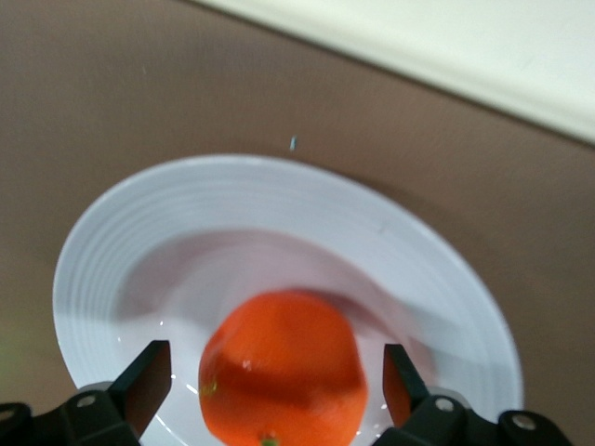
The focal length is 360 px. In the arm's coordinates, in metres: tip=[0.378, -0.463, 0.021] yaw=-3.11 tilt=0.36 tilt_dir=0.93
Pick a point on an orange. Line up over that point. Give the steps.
Orange: pixel (282, 381)
Spot straight below the gripper: (277, 363)
Error right in the picture ~ 0.008 m
Error up in the picture ~ 0.013 m, ignoring height (the point only appears below the landing spot because of the viewpoint)
Picture right, in the arm's axes = (cos(yaw), sin(yaw)) = (cos(-3.11), sin(-3.11)) = (-1.000, -0.032)
Picture up, in the arm's axes = (-sin(yaw), cos(yaw)) = (0.032, -1.000)
Move = error right * picture right + error up * picture up = 0.008 * (-1.000, -0.032) + 0.013 * (0.032, -1.000) = (-0.008, -0.013) m
New position = tip + move = (0.378, -0.463) + (-0.008, -0.013) = (0.370, -0.476) m
Distance to move = sqrt((-0.008)**2 + (-0.013)**2) = 0.015 m
Lined up before the move (within 0.02 m)? 0.015 < 0.02, so yes
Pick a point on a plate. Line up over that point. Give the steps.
Plate: pixel (197, 234)
Spot straight below the gripper: (277, 363)
Error right in the picture ~ -0.034 m
Error up in the picture ~ 0.060 m
Picture right, in the arm's axes = (cos(yaw), sin(yaw)) = (cos(-3.11), sin(-3.11)) = (-1.000, -0.032)
Picture up, in the arm's axes = (-sin(yaw), cos(yaw)) = (0.032, -1.000)
Move = error right * picture right + error up * picture up = -0.034 * (-1.000, -0.032) + 0.060 * (0.032, -1.000) = (0.036, -0.059) m
New position = tip + move = (0.378, -0.463) + (0.036, -0.059) = (0.414, -0.522) m
Distance to move = sqrt(0.036**2 + (-0.059)**2) = 0.069 m
Lined up before the move (within 0.02 m)? 0.069 >= 0.02, so no
